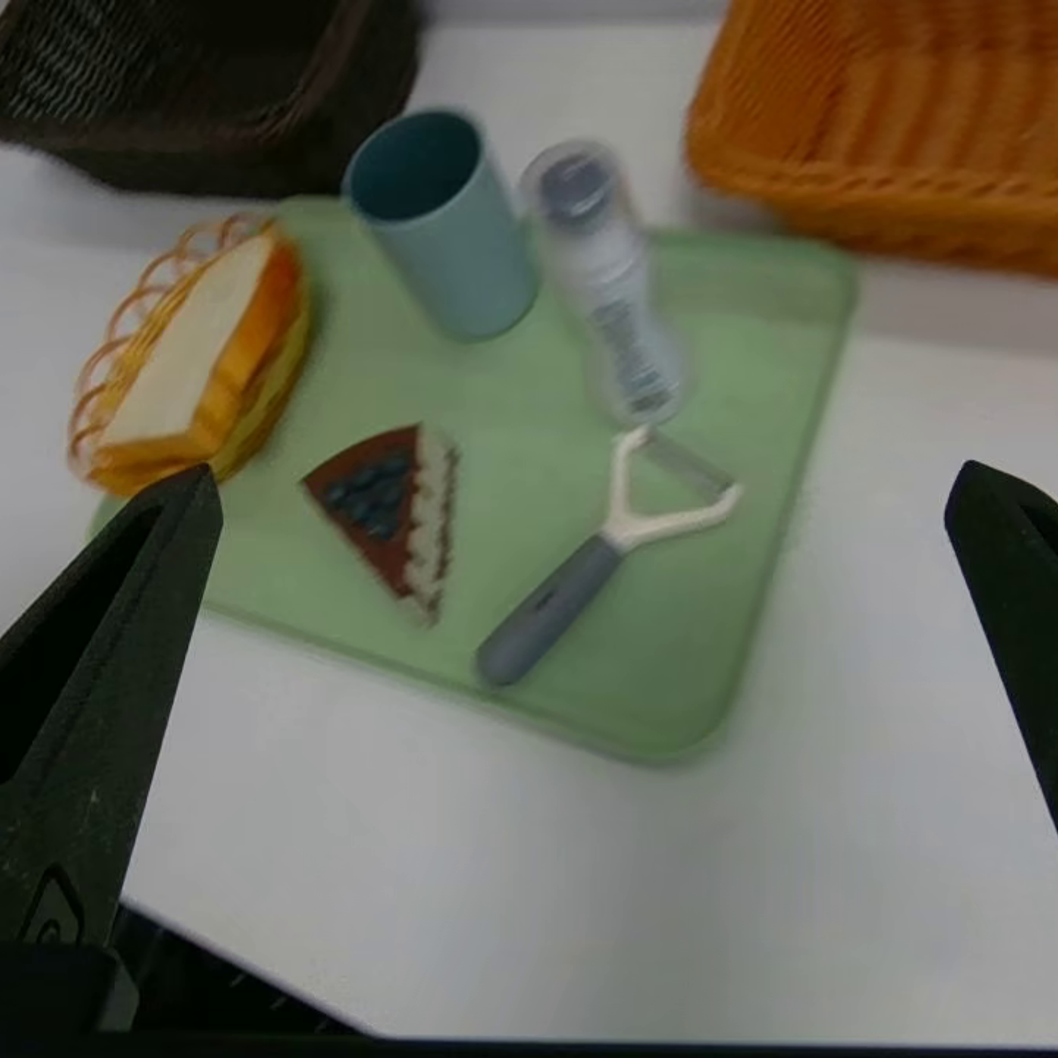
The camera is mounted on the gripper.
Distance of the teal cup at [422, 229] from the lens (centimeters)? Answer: That's 42.8 centimeters.
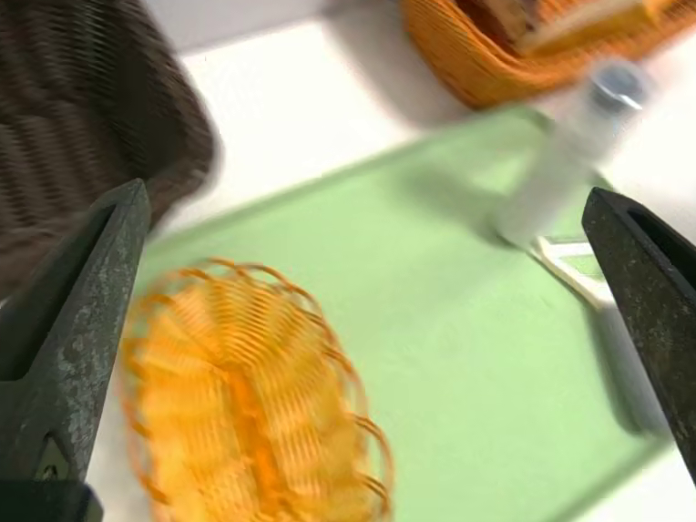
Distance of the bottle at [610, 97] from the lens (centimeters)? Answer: That's 31.0 centimeters.
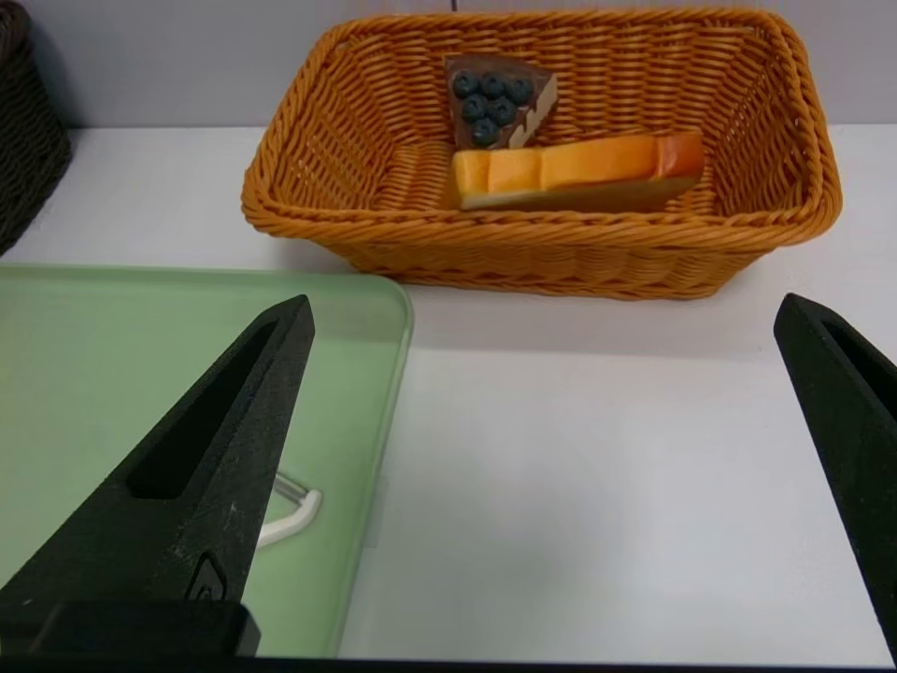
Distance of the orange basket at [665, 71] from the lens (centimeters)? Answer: That's 39.7 centimeters.
